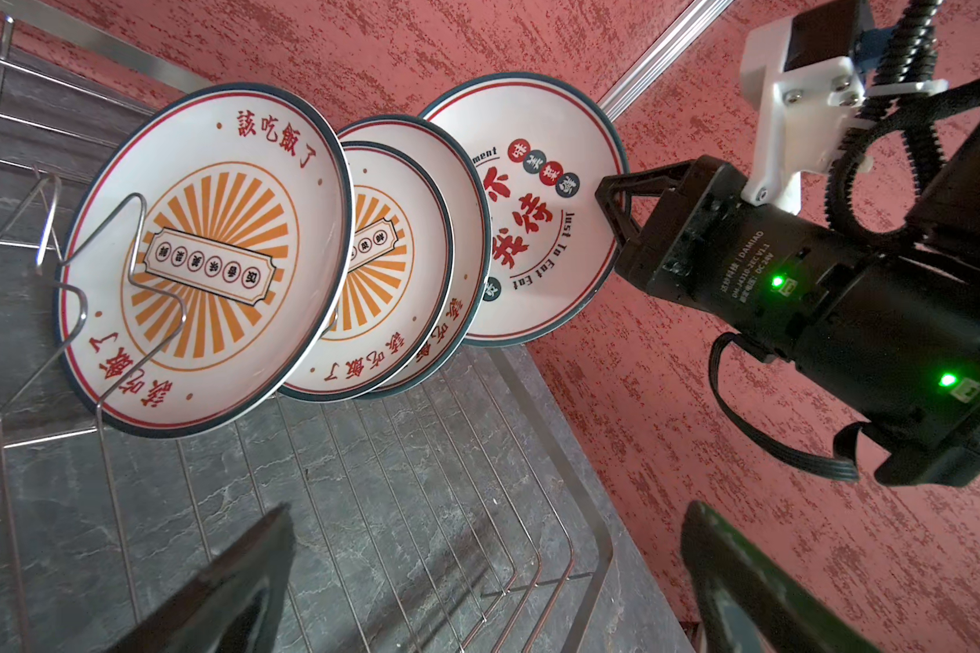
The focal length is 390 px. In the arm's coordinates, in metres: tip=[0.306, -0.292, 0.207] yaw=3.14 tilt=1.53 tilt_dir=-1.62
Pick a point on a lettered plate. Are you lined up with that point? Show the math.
Lettered plate: at (533, 209)
Where the gripper would land if it went straight down: below the image
Offset right in the image ≈ 0.030 m
Offset up in the image ≈ 0.239 m
Image right, in the arm's axes = (cos(yaw), sin(yaw)) = (cos(3.14), sin(3.14)) = (-1.000, 0.002)
Image up, in the arm's axes = (-sin(yaw), cos(yaw)) = (-0.002, -1.000)
Move = offset right × image right + offset up × image up = 0.030 × (-1.000, 0.002) + 0.239 × (-0.002, -1.000) = (-0.030, -0.239) m
New position = tip + move = (0.306, -0.292) + (-0.030, -0.239) = (0.276, -0.531) m
Distance to move = √((-0.030)² + (-0.239)²) = 0.241 m
Lined up (within 0.02 m)? 0.241 ≥ 0.02, so no
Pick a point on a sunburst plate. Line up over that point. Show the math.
Sunburst plate: at (207, 257)
Where the gripper would land if it went straight down: below the image
Offset right in the image ≈ -0.109 m
Offset up in the image ≈ 0.143 m
Image right, in the arm's axes = (cos(yaw), sin(yaw)) = (cos(3.14), sin(3.14)) = (-1.000, 0.002)
Image up, in the arm's axes = (-sin(yaw), cos(yaw)) = (-0.002, -1.000)
Move = offset right × image right + offset up × image up = -0.109 × (-1.000, 0.002) + 0.143 × (-0.002, -1.000) = (0.109, -0.143) m
New position = tip + move = (0.306, -0.292) + (0.109, -0.143) = (0.415, -0.435) m
Distance to move = √(0.109² + (-0.143)²) = 0.180 m
Lined up before the move (within 0.02 m)? 0.180 ≥ 0.02, so no
